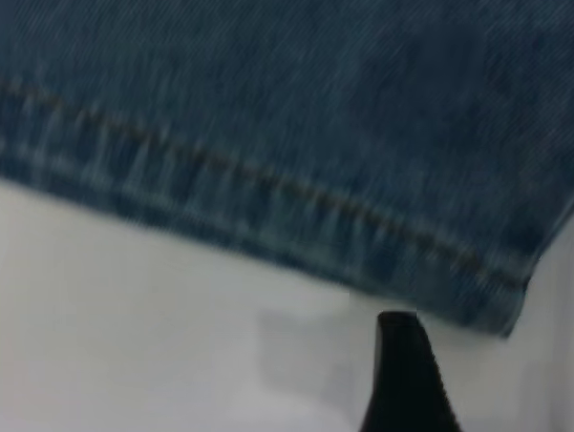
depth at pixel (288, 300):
0.189 meters.
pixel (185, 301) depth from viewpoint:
0.195 meters.
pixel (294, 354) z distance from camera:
0.192 meters.
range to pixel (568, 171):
0.163 meters.
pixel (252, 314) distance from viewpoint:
0.192 meters.
